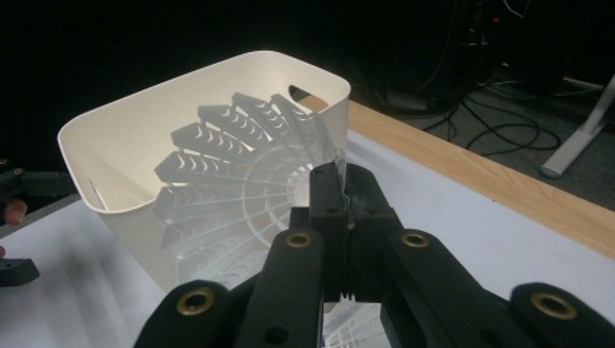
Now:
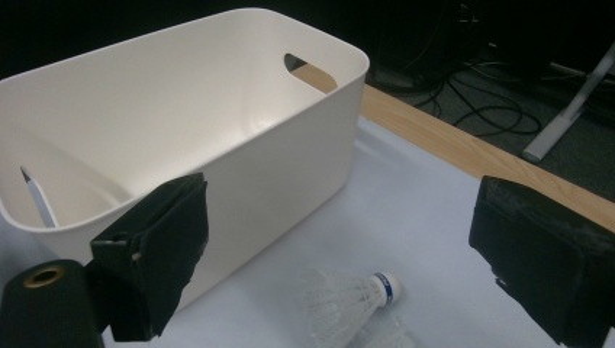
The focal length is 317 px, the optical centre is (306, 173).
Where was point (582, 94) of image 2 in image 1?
[600, 108]
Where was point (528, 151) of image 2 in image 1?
[547, 166]
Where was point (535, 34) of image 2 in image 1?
[545, 52]
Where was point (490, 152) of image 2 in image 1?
[479, 162]
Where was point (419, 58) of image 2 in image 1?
[430, 82]
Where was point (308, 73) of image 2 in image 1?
[315, 100]
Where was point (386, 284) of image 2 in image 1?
hidden
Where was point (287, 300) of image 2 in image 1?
hidden
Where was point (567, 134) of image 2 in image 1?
[589, 148]
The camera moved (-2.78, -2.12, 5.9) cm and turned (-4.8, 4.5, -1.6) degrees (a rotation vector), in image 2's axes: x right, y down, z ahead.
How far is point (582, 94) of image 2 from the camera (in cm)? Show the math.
In image 1: (600, 108)
Lens distortion: small
With the camera's turn undone = (600, 108) rotated by (4.8, -4.5, 1.6) degrees = (564, 93)
Parallax in x = 564 - 582 = -18 px
Pixels from centre = 564 - 306 = 258 px
Depth = (focal length · move right - pixels from centre · move ahead) / parallax = (317 · (-2.78) - 258 · 5.9) / (-18) = (-881.26 - 1522.2) / (-18) = -2403.46 / (-18) = 133.5 cm
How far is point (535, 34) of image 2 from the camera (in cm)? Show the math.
In image 1: (545, 52)
Lens distortion: small
With the camera's turn undone = (545, 52) rotated by (4.8, -4.5, 1.6) degrees = (519, 35)
Parallax in x = 519 - 535 = -16 px
Pixels from centre = 519 - 306 = 213 px
Depth = (focal length · move right - pixels from centre · move ahead) / parallax = (317 · (-2.78) - 213 · 5.9) / (-16) = (-881.26 - 1256.7) / (-16) = -2137.96 / (-16) = 133.6 cm
